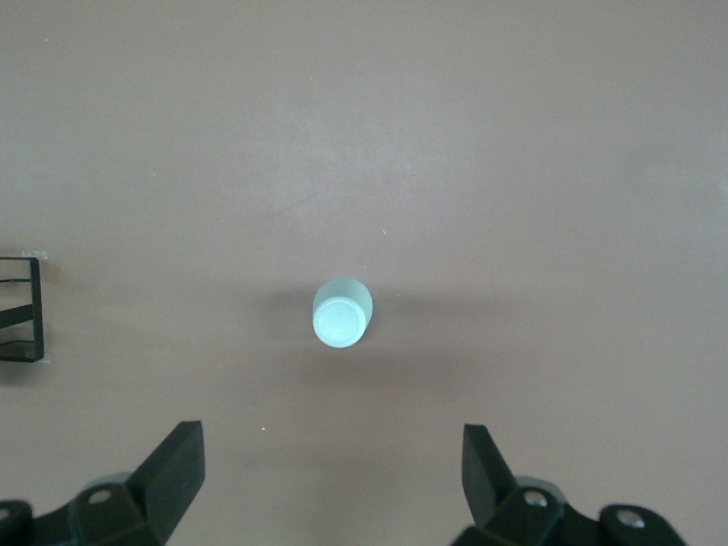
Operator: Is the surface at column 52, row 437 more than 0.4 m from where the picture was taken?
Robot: Yes
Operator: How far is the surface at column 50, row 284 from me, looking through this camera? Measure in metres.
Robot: 0.544 m
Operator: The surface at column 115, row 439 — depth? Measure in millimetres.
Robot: 571 mm
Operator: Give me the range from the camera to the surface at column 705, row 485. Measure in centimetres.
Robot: 58.5 cm
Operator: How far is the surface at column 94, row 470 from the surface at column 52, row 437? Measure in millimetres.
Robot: 69 mm
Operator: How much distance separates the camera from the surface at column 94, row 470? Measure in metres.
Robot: 0.576 m
